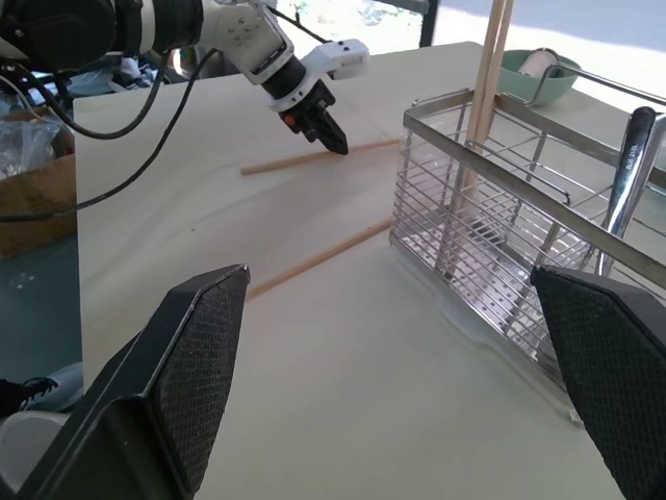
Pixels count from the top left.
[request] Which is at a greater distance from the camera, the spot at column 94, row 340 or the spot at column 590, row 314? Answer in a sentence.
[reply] Of the spot at column 94, row 340 and the spot at column 590, row 314, the more remote from the camera is the spot at column 94, row 340.
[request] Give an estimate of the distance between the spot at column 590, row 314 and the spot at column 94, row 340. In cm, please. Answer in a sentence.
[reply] In the real scene, the spot at column 590, row 314 and the spot at column 94, row 340 are separated by 33.9 cm, point to point.
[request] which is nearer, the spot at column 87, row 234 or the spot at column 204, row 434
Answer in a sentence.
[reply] Between the spot at column 204, row 434 and the spot at column 87, row 234, the nearer to the camera turns out to be the spot at column 204, row 434.
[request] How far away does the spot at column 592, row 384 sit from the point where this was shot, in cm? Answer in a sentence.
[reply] The range from the camera to the spot at column 592, row 384 is 7.8 cm.
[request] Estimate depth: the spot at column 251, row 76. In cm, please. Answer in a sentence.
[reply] The distance from the camera to the spot at column 251, row 76 comes out to 41.9 cm.
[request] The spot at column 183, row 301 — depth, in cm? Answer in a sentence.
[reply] The spot at column 183, row 301 is at a depth of 7.2 cm.
